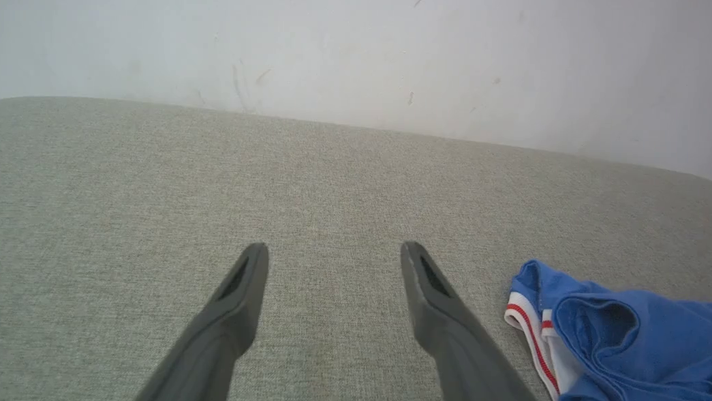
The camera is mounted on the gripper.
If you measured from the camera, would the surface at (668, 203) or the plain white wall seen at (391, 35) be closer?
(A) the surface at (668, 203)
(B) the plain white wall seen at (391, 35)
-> (A)
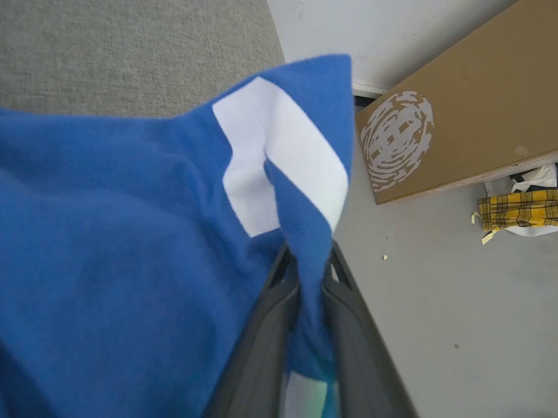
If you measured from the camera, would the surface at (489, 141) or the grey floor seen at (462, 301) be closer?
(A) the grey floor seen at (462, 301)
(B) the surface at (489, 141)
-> (B)
